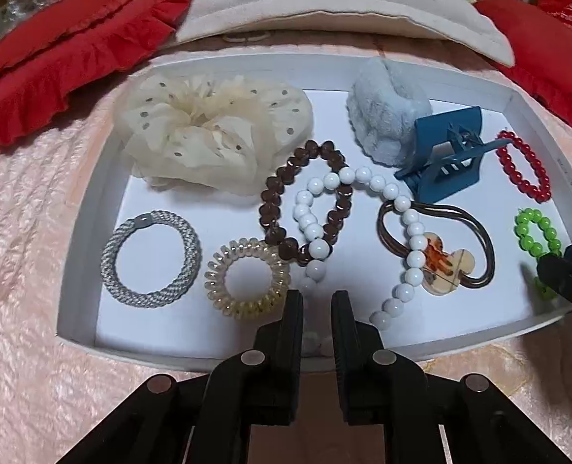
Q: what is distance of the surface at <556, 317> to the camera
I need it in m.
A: about 0.116 metres
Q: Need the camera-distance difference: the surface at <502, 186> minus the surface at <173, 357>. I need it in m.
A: about 0.053 metres
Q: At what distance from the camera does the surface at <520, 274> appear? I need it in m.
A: about 0.146 metres
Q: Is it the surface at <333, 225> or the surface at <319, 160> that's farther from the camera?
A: the surface at <319, 160>
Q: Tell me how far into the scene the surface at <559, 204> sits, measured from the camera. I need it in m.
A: about 0.169 metres
